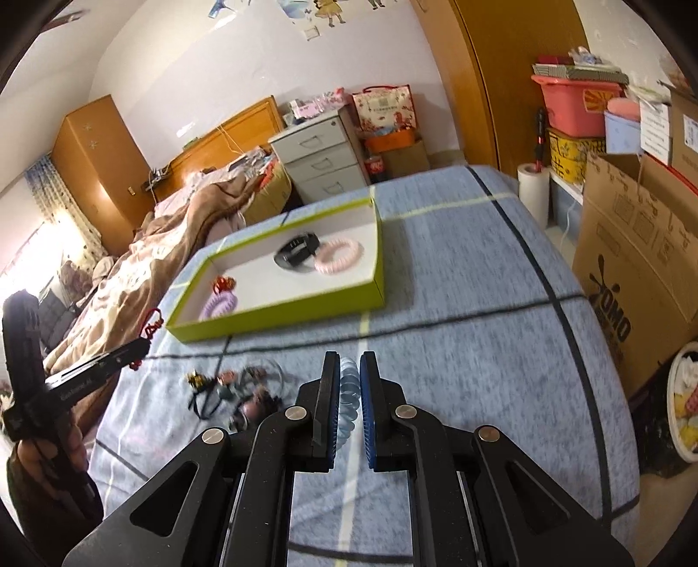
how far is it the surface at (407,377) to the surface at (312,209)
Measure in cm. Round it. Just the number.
33
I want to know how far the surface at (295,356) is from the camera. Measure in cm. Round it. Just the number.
22
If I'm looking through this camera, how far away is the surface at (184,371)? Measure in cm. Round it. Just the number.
26
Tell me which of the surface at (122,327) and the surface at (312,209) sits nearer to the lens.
surface at (312,209)
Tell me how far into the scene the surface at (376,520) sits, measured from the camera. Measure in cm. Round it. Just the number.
11
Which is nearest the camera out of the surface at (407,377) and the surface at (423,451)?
surface at (423,451)
